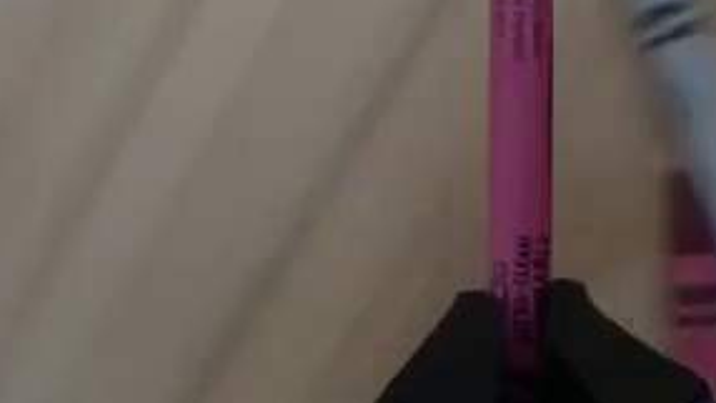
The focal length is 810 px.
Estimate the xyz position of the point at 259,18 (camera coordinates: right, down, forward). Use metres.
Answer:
(-0.016, -0.031, 0.140)

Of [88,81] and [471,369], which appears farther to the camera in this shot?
[88,81]

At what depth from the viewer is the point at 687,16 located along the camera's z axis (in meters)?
0.129

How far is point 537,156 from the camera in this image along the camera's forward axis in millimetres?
96

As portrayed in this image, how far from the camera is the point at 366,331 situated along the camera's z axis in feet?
0.445

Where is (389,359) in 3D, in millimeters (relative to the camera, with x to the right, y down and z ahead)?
(6, 26, 135)

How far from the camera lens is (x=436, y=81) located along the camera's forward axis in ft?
0.445

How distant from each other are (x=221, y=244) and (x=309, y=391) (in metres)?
0.029

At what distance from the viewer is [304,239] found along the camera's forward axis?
0.452 feet

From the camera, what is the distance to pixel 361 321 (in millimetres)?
136

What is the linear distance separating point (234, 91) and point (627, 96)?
0.066m

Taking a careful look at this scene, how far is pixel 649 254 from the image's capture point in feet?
0.423

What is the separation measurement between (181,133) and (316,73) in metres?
0.025

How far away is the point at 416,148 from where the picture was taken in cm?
13.6

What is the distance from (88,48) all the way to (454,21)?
0.063 metres

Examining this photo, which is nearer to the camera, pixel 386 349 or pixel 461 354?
pixel 461 354

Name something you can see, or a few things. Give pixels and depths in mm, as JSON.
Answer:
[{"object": "pink crayon", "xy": [519, 113], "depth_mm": 96}]
